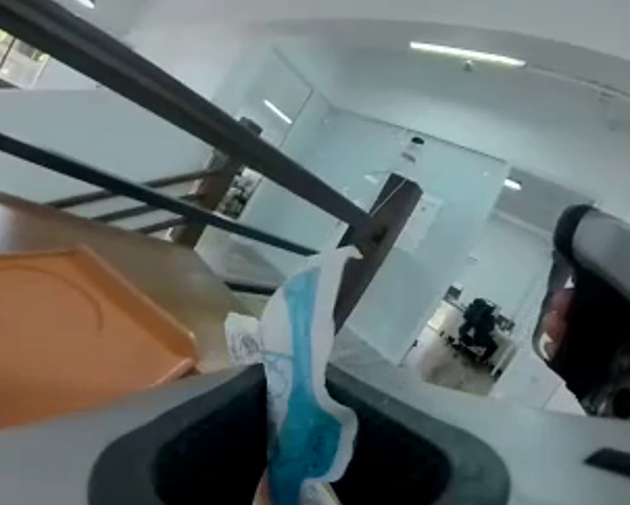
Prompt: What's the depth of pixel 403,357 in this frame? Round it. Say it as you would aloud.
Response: three hundred fifty-five centimetres

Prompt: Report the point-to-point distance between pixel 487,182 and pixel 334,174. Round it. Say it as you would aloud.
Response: one hundred ninety-nine centimetres

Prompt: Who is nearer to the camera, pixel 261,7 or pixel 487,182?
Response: pixel 261,7

